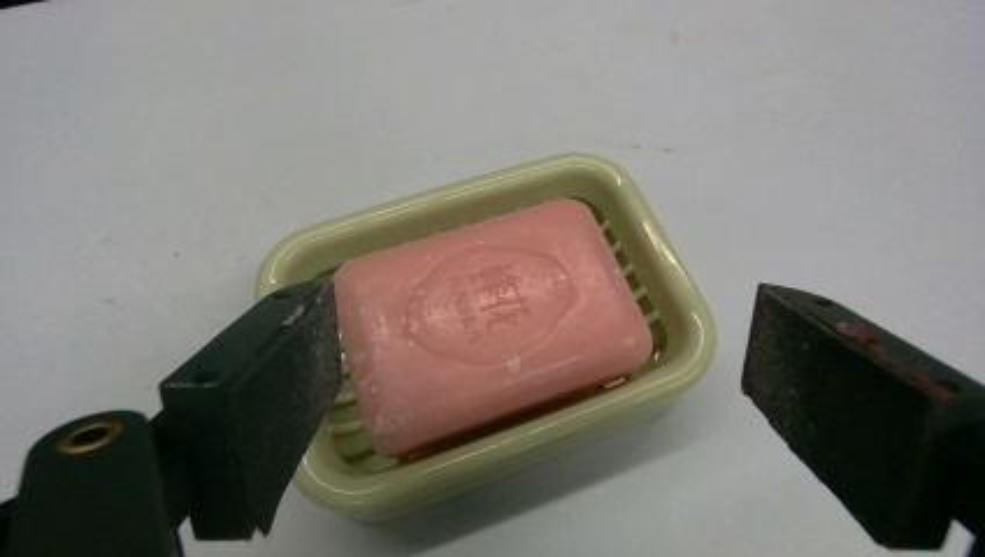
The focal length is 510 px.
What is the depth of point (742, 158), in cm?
20.9
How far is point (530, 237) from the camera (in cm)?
13.9
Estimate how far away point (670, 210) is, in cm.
19.7
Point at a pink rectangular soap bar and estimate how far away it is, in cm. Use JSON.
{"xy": [493, 323], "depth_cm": 12.8}
